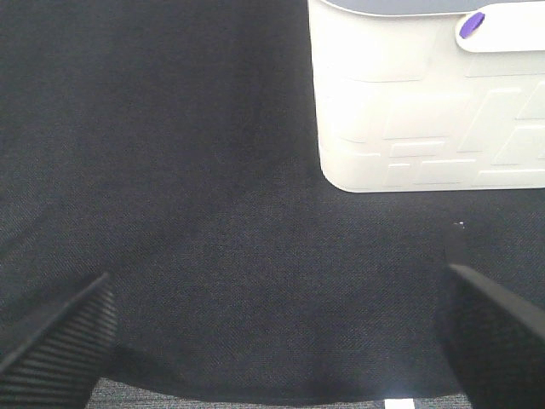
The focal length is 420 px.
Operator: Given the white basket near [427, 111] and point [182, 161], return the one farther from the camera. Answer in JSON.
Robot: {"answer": "point [182, 161]"}
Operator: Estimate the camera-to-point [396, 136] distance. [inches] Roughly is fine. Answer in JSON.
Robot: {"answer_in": 12}
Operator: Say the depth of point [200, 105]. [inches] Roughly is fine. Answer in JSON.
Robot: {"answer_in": 18}
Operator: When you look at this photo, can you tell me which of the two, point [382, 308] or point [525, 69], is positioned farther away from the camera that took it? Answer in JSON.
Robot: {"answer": "point [382, 308]"}
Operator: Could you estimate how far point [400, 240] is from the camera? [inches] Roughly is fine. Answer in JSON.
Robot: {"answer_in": 14}
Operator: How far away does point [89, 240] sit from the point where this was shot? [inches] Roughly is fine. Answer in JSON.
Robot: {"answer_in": 14}
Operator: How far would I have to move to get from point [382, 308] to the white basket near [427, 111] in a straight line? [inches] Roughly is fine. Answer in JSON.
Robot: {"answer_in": 6}
